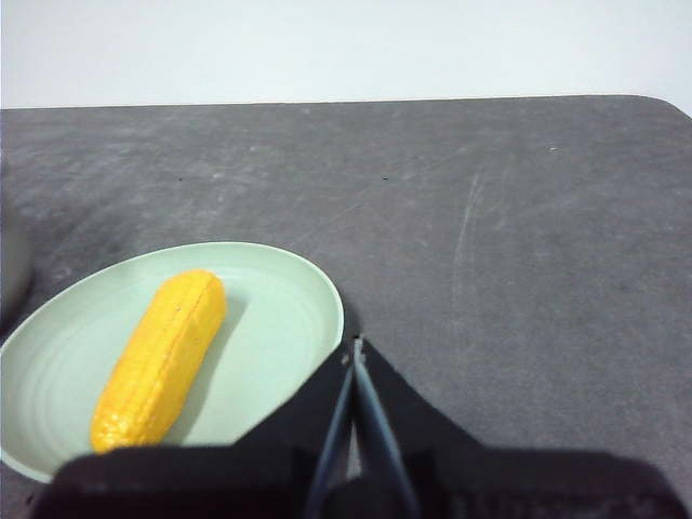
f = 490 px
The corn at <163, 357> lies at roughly 25 centimetres from the camera.
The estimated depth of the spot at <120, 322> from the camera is 33 centimetres.
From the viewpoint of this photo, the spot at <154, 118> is 74 centimetres away.
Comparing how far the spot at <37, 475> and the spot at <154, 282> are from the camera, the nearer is the spot at <37, 475>.
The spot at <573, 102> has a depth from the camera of 70 centimetres.
